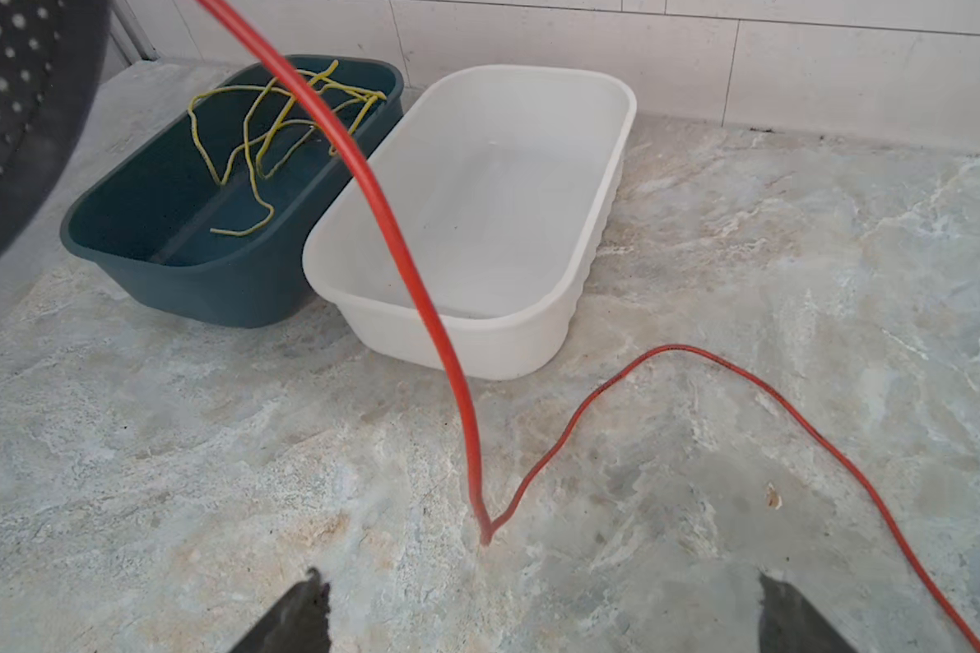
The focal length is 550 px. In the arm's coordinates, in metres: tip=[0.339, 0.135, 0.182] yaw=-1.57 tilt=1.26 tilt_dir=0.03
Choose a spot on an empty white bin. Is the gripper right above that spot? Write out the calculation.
Empty white bin: at (598, 109)
Spot straight below the gripper: below the picture
Offset right in the picture ~ 0.041 m
Offset up in the picture ~ 0.366 m
Picture right, in the arm's axes = (cos(yaw), sin(yaw)) = (cos(-1.57), sin(-1.57)) = (0.001, -1.000)
Picture up, in the arm's axes = (-sin(yaw), cos(yaw)) = (1.000, 0.001)
Move = offset right * picture right + offset up * picture up = 0.041 * (0.001, -1.000) + 0.366 * (1.000, 0.001) = (0.366, -0.041) m
Goal = tip + move = (0.339, 0.135) + (0.366, -0.041) = (0.705, 0.094) m
Distance to move = sqrt(0.366**2 + (-0.041)**2) = 0.368 m
Lined up (within 0.02 m)? 0.368 >= 0.02, so no
